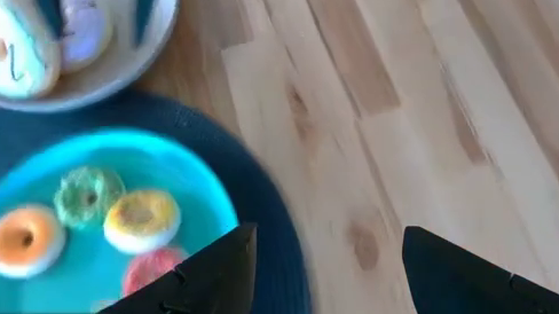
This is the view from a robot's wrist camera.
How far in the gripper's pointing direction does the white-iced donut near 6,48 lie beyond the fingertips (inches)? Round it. 8 inches from the fingertips.
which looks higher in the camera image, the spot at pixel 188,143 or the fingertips In the camera image, the spot at pixel 188,143 appears higher than the fingertips.
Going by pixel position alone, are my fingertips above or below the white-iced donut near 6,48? In the shot, the fingertips are below the white-iced donut near 6,48.
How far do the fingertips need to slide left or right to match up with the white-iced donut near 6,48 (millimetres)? From here, 248 millimetres left.
